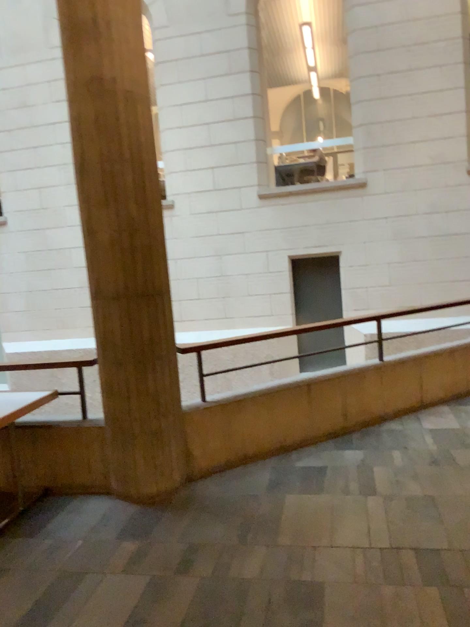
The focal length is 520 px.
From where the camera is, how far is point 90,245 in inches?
133

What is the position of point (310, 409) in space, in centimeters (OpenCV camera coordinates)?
(63, 81, 433)

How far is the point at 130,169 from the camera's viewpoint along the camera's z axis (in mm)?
3297

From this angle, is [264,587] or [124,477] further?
[124,477]

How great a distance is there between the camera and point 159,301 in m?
3.49

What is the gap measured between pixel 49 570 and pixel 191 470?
1240 mm

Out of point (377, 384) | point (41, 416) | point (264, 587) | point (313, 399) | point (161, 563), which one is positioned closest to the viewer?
point (264, 587)

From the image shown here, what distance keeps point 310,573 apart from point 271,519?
573 mm

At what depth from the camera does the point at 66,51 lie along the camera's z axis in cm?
326

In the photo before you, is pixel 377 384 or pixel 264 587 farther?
pixel 377 384

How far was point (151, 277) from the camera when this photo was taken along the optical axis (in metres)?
3.45

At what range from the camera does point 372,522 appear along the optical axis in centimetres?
295

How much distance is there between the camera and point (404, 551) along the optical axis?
2646 millimetres

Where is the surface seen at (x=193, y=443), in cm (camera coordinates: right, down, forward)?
(-31, 96, 379)

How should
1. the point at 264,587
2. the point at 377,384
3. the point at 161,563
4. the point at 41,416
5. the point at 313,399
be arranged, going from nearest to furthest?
the point at 264,587, the point at 161,563, the point at 41,416, the point at 313,399, the point at 377,384

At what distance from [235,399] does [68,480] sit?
52.7 inches

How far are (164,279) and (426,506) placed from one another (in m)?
2.17

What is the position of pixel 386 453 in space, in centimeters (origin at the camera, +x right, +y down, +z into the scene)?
(113, 106, 389)

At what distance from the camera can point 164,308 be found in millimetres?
3516

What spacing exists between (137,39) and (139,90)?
0.32 meters

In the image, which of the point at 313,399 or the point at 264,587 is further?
the point at 313,399

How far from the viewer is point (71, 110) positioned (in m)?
3.29

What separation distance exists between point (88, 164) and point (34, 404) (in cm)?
173
